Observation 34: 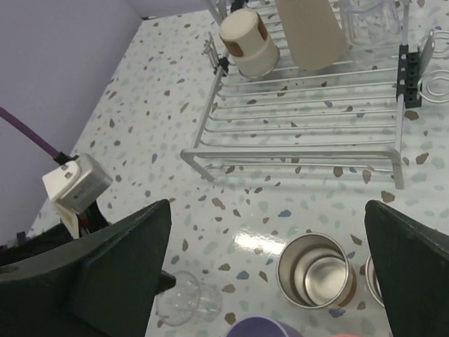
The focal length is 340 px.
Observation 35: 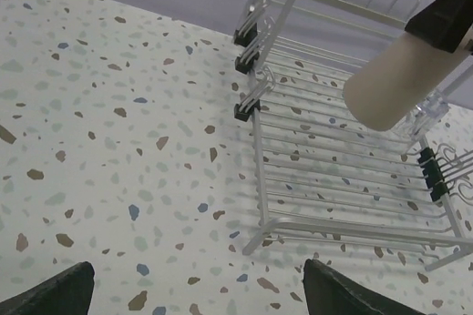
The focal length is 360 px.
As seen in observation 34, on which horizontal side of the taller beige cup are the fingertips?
Left.
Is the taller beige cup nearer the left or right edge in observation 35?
Right.
